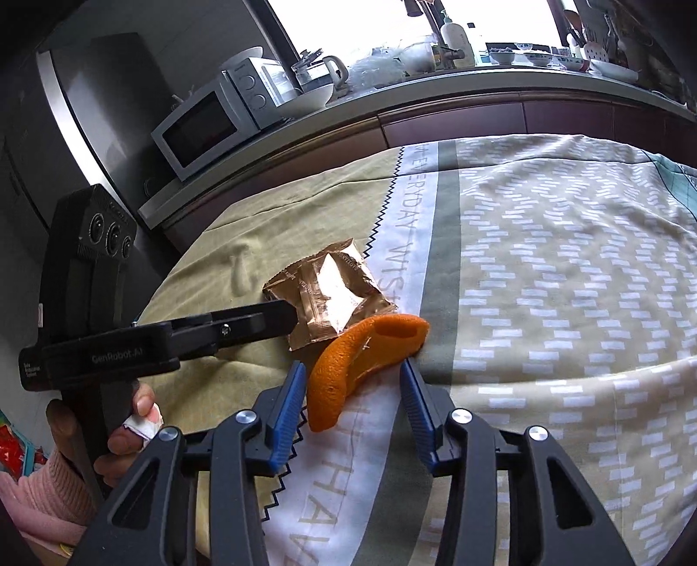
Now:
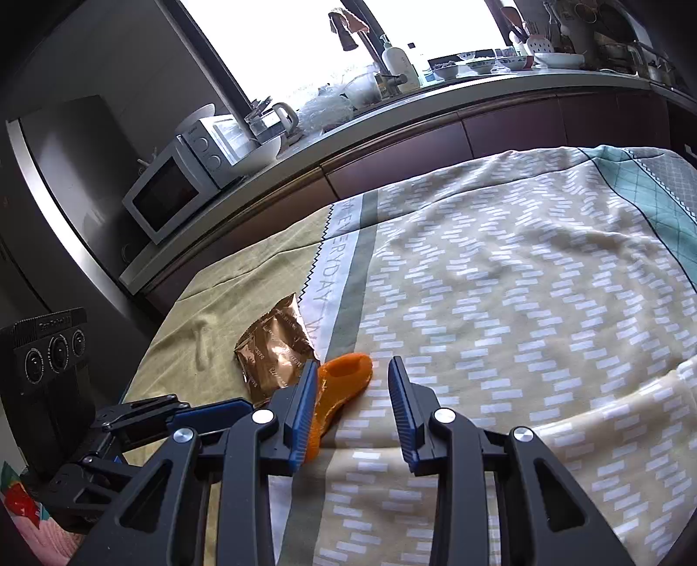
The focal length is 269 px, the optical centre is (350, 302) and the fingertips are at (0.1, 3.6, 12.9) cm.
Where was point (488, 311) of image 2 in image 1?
[589, 260]
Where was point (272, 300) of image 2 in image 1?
[338, 225]
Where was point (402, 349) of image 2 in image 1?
[515, 280]
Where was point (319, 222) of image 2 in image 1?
[388, 160]
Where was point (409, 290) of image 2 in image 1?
[509, 228]
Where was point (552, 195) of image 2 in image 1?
[623, 181]
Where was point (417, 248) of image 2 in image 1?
[508, 195]
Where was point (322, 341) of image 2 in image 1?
[416, 265]
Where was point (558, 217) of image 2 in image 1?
[631, 199]
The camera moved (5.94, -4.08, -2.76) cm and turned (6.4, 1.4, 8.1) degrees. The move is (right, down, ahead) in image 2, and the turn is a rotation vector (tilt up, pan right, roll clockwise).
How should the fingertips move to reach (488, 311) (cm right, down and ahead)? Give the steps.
Same point in image 1: (589, 260)
Lens distortion: too large to triangulate
Depth ≈ 15.4 cm
Right of the camera ≈ 8.7 cm
Down from the camera ≈ 0.6 cm
From the fingertips = (right, down, depth) - fingertips = (8.7, 0.6, 15.4) - (0.1, 3.6, 12.9) = (8.6, -3.0, 2.5) cm
Between the fingers? no
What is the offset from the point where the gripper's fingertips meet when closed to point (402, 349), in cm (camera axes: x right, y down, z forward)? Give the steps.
Same point in image 1: (515, 280)
Lens distortion: too large to triangulate
Depth ≈ 16.8 cm
Right of the camera = (x - centre x) × depth / focal length = (402 - 350) × 16.8 / 269 = 3.2 cm
Down from the camera = (y - centre y) × depth / focal length = (349 - 302) × 16.8 / 269 = 2.9 cm
From the fingertips = (right, down, depth) - fingertips = (3.2, 2.9, 16.8) - (0.1, 3.6, 12.9) = (3.1, -0.7, 3.9) cm
Between the fingers? no
